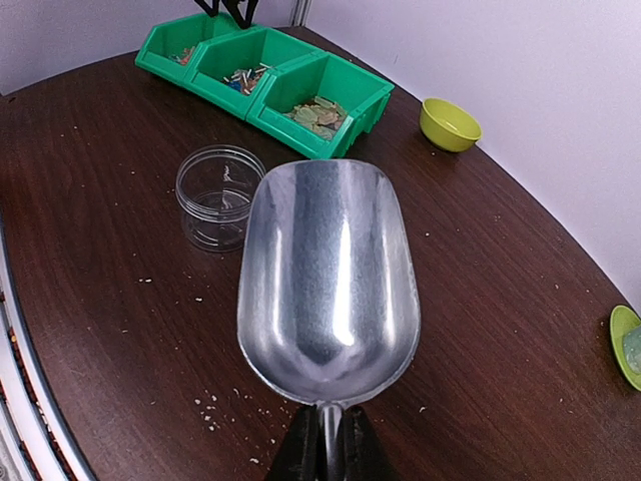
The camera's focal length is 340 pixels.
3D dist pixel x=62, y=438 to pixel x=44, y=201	0.246 m
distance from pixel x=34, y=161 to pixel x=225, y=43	0.307 m
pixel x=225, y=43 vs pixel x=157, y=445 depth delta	0.223 m
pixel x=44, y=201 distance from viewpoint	0.282 m
